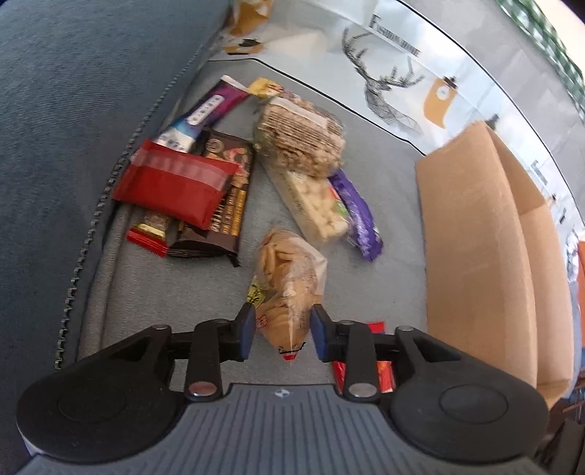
Question: From where this photo was taken, how far away is the biscuit bag @ <290, 277>? Report lengths in inches.
Answer: Approx. 5.8in.

Question: Is the point at <268, 307> or the point at <506, 289> the nearer one?
Answer: The point at <268, 307>.

Question: I want to know how far the biscuit bag @ <290, 277> is from the point at <91, 235>. Report lengths in inches.
Answer: Approx. 4.9in.

Question: How far is the point at <274, 219> away from the point at <169, 443>? Report lengths in inches.
Answer: Approx. 8.0in.

Question: For the point at <91, 235> and the point at <185, 82>, whose distance to the camera is larger?
Answer: The point at <185, 82>.

